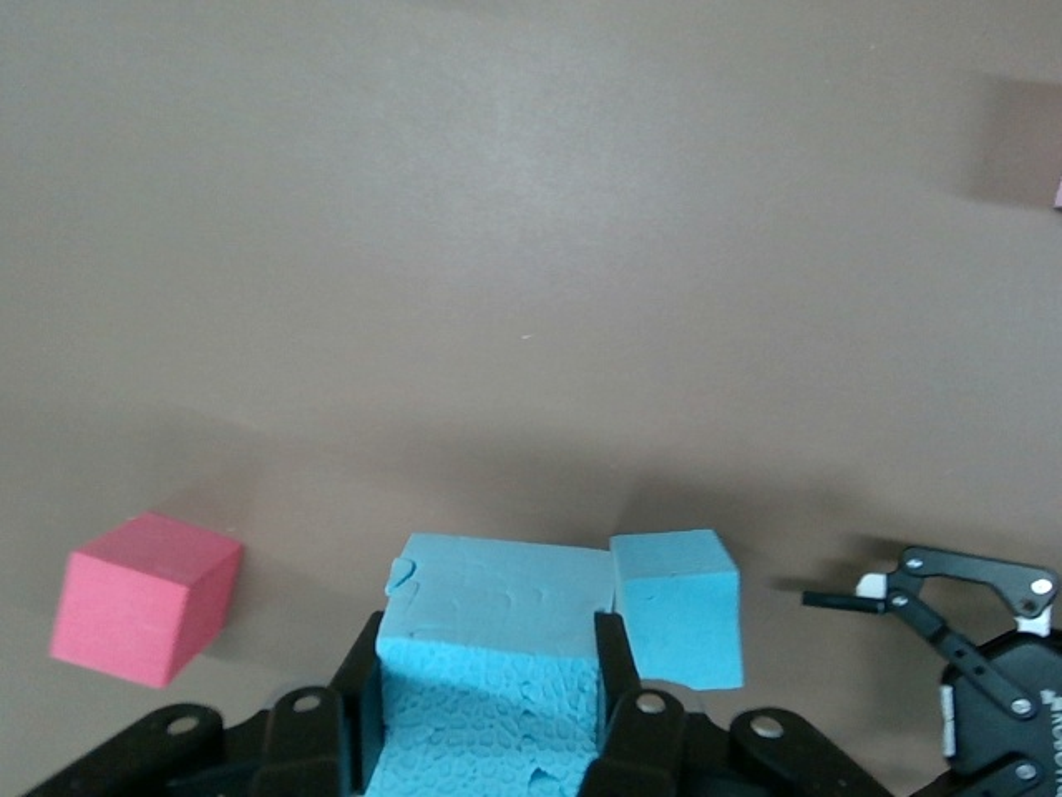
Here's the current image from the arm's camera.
The red block seen at (145, 588) has a width of 0.082 m.
The distance separating the red block seen at (145, 588) and the resting blue block seen at (676, 576) is roughly 0.262 m.
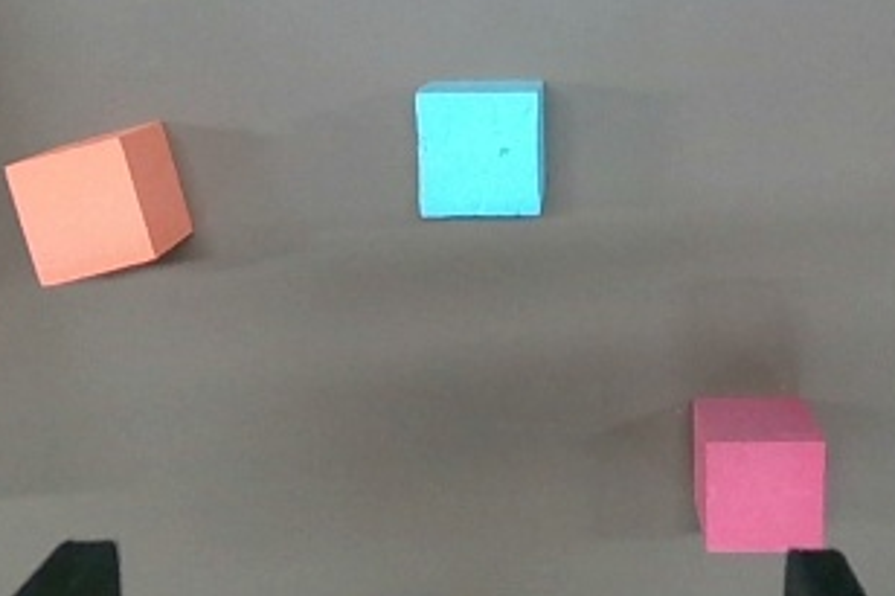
The orange block seen at (103, 207) has a width of 0.076 m.
The distance separating the orange block seen at (103, 207) and the red block seen at (762, 454) is roughly 0.342 m.
